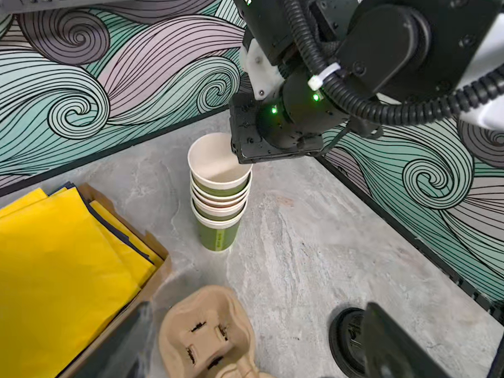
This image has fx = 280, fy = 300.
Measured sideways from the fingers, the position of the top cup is 4.5 cm to the left.
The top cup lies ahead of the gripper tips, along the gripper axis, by 25.7 cm.
